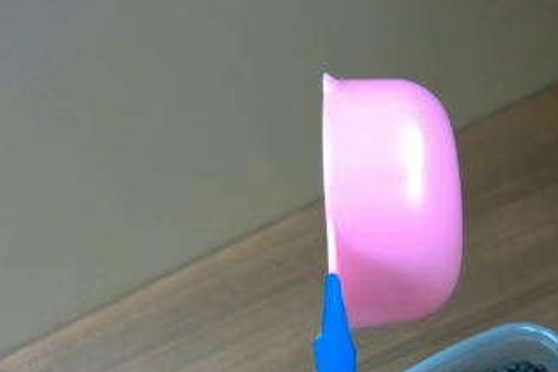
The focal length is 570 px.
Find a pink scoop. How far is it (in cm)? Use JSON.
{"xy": [388, 145], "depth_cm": 13.3}
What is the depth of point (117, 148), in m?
0.552
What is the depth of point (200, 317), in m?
0.630
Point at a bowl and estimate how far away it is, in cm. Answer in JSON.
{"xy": [517, 343], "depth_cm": 43.5}
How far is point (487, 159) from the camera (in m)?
0.639
